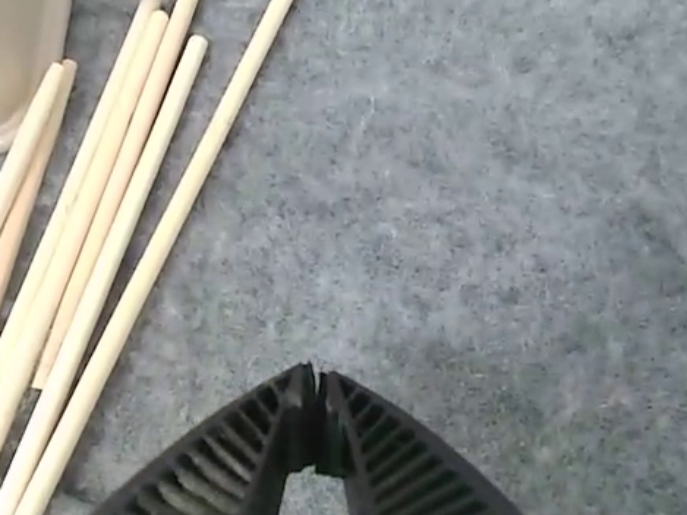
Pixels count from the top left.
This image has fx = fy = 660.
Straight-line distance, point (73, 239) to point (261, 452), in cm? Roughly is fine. 10 cm.
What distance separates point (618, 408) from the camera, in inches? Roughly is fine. 6 in.
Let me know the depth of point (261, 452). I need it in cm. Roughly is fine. 10 cm.
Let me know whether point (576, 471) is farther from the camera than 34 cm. No.
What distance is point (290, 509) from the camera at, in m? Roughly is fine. 0.15 m.
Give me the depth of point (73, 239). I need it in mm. 180 mm.
